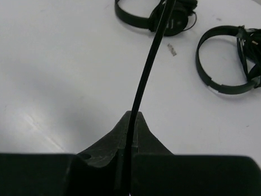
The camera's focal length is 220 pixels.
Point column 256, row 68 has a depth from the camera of 0.39 meters.
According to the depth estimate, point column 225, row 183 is 0.03 meters from the camera.
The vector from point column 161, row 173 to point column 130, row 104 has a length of 0.35 meters.
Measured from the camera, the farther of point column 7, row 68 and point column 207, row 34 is point column 207, row 34.
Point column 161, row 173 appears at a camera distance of 0.03 meters.
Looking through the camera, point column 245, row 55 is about 0.45 meters away.
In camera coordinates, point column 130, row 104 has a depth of 0.38 meters.
